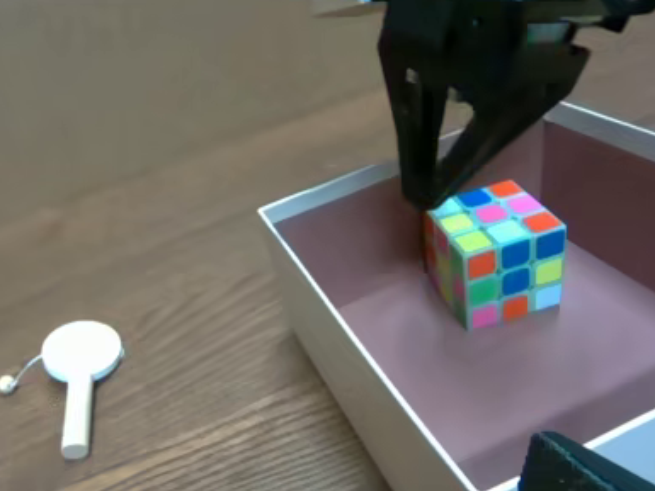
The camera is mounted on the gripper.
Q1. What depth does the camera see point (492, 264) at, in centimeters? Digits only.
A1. 29.9

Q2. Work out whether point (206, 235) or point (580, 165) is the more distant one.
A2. point (206, 235)

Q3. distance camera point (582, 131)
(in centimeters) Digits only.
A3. 33.8

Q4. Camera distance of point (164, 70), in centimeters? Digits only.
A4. 54.1

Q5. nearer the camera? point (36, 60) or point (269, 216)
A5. point (269, 216)

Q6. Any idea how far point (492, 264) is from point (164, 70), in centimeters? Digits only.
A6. 39.4

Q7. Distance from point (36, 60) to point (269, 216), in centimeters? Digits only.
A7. 34.5

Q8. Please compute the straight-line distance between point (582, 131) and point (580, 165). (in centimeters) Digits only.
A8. 2.0

